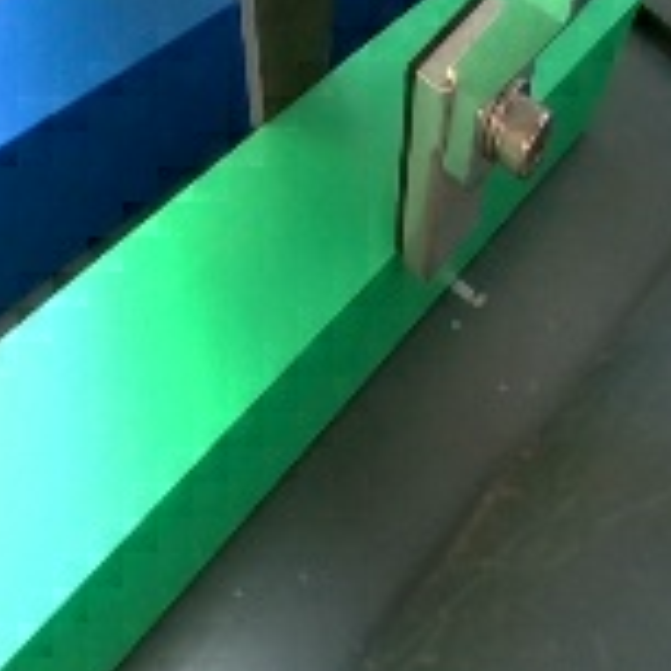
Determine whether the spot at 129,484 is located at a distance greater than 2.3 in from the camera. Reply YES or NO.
YES
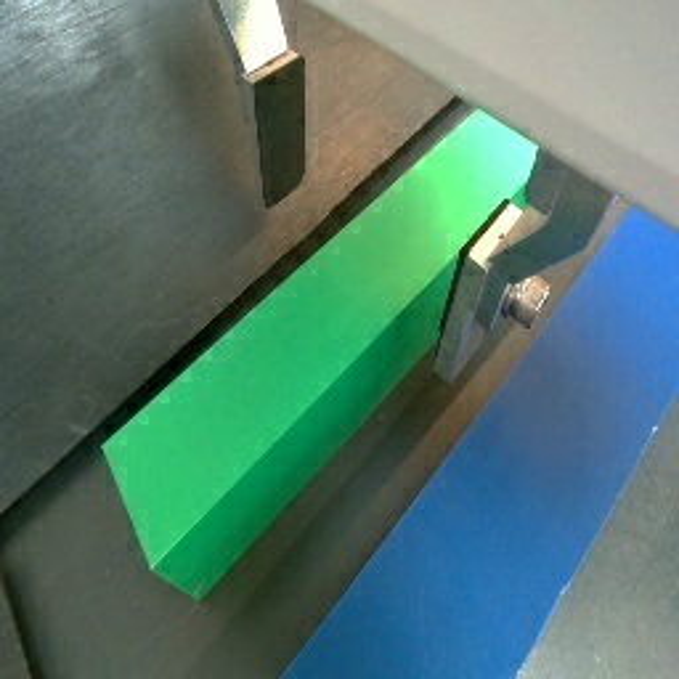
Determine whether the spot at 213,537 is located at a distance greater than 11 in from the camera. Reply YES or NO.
NO
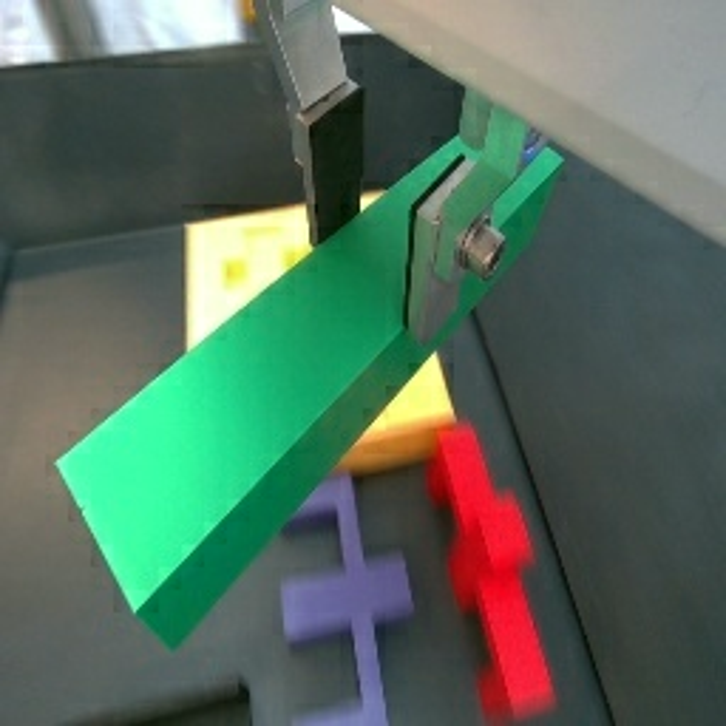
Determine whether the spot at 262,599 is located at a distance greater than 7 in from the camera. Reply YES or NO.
YES
